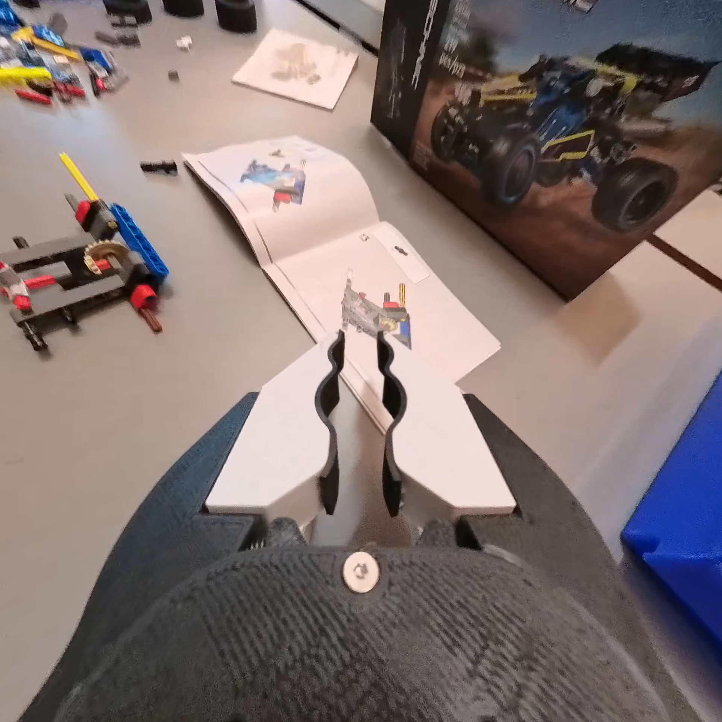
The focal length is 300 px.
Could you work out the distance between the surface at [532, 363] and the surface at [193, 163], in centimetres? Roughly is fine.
29 cm
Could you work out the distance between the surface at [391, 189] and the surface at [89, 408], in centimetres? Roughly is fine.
26 cm
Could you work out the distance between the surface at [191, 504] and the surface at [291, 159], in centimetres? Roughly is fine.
26 cm
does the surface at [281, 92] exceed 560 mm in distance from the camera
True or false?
False
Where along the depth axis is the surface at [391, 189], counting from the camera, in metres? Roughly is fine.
0.27 m
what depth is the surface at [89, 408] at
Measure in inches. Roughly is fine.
6 in
